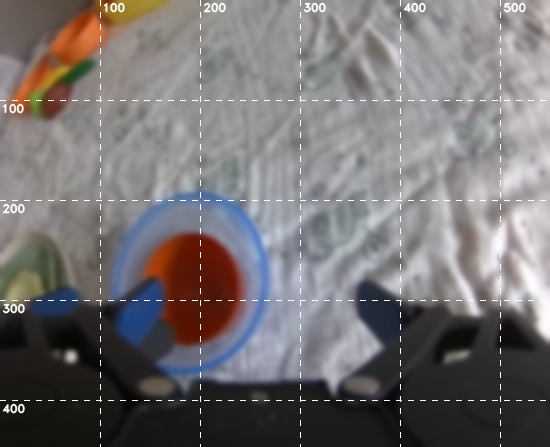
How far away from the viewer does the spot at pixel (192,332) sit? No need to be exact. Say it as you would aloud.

eighteen centimetres

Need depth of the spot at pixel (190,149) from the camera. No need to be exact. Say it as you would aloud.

twenty-eight centimetres

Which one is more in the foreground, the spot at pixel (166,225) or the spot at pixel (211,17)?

the spot at pixel (166,225)

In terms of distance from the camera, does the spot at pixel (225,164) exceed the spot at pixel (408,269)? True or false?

true

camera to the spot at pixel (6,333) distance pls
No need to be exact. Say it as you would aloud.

seven centimetres

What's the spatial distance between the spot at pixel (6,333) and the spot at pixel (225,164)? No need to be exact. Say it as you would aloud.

twenty-one centimetres

